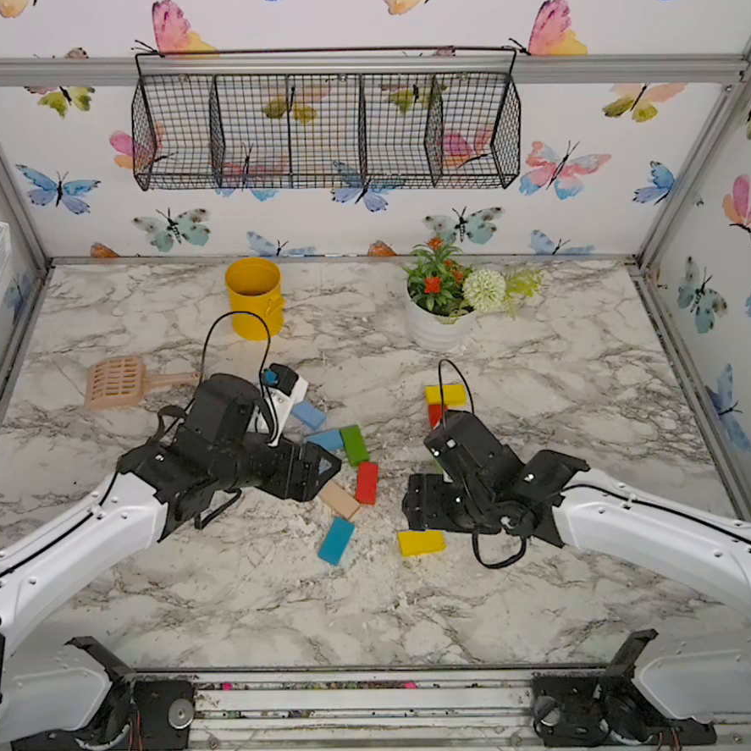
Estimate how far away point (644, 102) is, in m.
1.027
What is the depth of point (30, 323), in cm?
119.6
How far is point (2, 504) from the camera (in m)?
0.928
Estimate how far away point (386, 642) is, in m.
0.810
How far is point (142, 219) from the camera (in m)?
1.205
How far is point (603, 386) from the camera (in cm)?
105.9
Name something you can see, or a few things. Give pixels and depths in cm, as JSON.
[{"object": "teal block", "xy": [335, 542], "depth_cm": 89.0}, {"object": "dark green block", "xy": [356, 452], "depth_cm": 97.6}, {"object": "pink plastic scoop", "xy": [113, 382], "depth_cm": 103.7}, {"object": "yellow cup", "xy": [256, 291], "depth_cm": 105.7}]
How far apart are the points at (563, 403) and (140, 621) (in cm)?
70.9
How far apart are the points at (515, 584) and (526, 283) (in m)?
0.445
